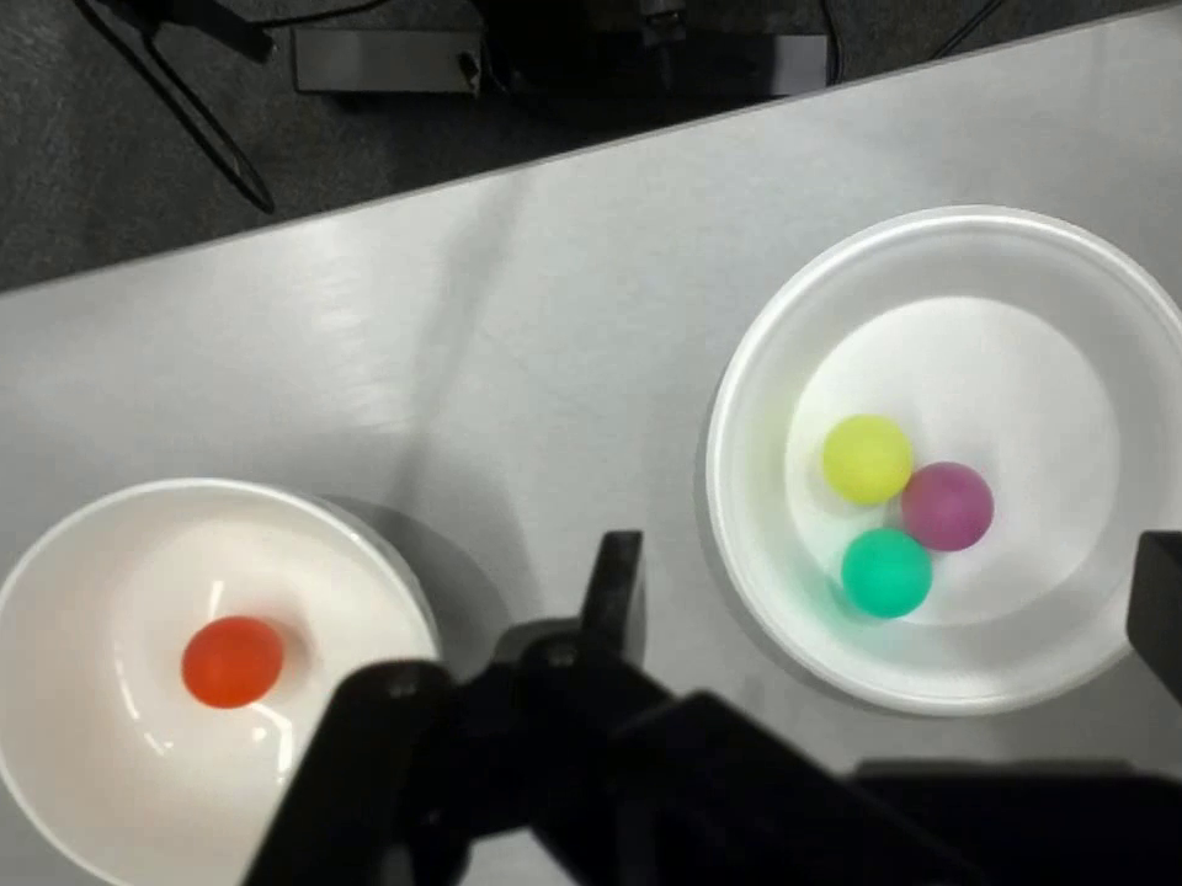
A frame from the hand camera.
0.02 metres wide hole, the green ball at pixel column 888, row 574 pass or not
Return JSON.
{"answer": false}
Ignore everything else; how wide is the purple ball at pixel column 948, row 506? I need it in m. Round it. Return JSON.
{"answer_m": 0.04}
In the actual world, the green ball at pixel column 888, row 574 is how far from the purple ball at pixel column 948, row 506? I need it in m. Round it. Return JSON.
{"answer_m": 0.04}
